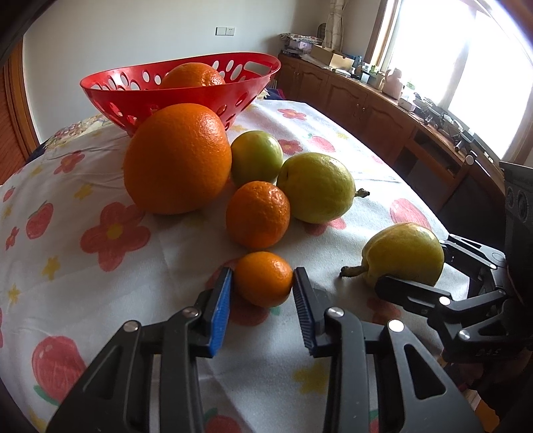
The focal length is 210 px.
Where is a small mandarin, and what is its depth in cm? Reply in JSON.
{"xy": [263, 277], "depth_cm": 10.6}
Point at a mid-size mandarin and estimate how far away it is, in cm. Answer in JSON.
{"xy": [258, 215], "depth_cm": 12.2}
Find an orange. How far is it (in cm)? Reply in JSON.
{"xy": [193, 74], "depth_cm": 14.8}
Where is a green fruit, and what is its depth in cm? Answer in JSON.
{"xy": [256, 158], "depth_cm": 15.1}
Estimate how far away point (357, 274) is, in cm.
13.7
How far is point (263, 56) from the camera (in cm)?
22.3
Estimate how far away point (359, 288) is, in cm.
14.1
